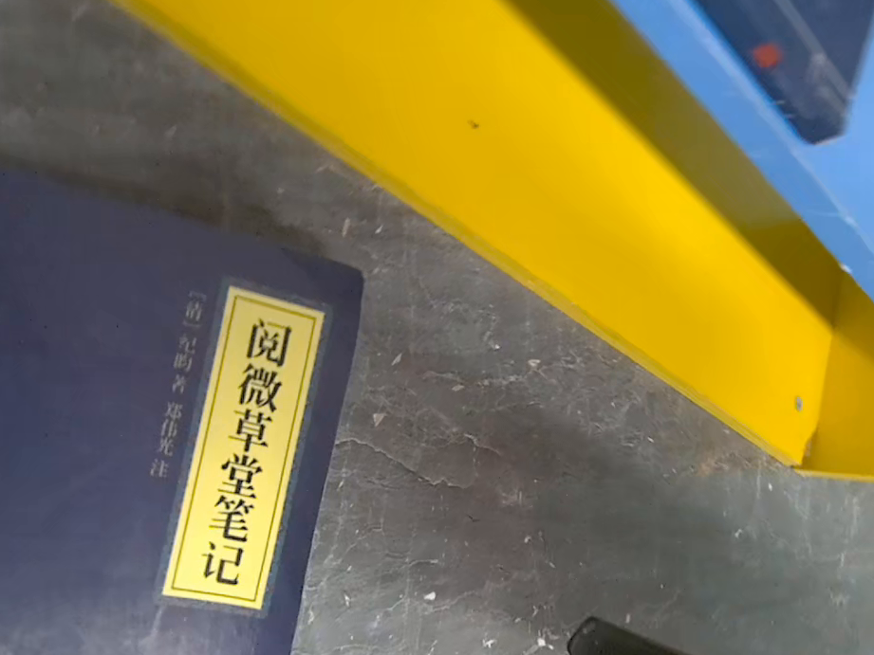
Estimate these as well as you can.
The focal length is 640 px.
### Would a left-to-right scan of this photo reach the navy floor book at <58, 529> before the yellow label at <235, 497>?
yes

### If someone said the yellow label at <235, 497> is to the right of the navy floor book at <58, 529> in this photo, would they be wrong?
no

